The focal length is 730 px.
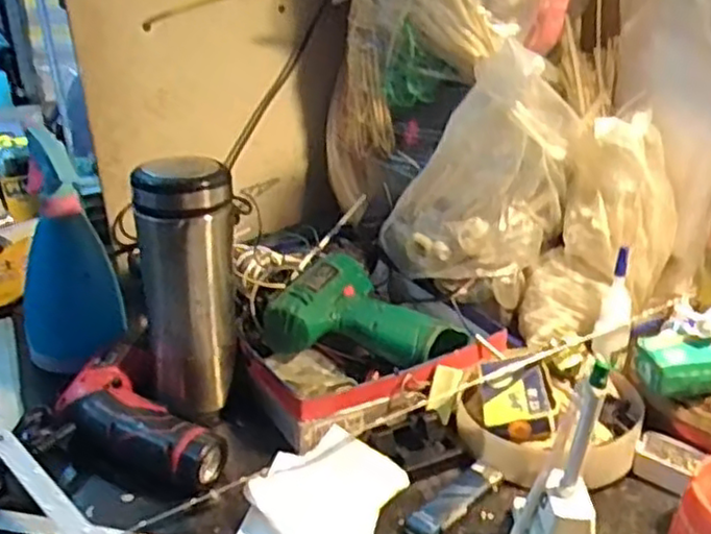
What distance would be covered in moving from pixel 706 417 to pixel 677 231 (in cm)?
17.2

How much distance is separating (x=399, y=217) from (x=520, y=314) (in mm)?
135

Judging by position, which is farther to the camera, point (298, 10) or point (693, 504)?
point (298, 10)

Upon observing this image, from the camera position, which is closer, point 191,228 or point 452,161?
point 191,228

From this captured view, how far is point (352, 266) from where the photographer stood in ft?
2.198

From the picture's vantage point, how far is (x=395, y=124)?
2.476ft

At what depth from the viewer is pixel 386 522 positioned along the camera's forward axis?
476mm

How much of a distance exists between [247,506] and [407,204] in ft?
0.959

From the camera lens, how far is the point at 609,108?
65.9cm

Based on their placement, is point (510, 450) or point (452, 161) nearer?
point (510, 450)

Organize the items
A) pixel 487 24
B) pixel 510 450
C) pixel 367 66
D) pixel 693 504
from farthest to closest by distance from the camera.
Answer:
pixel 367 66 > pixel 487 24 > pixel 510 450 > pixel 693 504

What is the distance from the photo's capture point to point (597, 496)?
0.502 m

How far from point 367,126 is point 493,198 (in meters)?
0.201

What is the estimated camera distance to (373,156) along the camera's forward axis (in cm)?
77.5

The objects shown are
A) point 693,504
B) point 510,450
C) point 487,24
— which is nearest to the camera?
point 693,504

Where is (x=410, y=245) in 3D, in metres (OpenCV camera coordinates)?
(0.049, -0.019, 0.651)

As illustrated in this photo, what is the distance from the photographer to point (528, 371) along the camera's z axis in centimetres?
55.1

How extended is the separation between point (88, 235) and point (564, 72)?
0.459 m

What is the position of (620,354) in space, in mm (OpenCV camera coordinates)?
(213, 70, 588)

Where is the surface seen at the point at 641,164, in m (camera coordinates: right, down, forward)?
(0.219, -0.079, 0.561)

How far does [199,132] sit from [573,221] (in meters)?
0.386

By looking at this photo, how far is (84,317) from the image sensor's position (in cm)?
65.2

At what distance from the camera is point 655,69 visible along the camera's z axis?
2.034ft
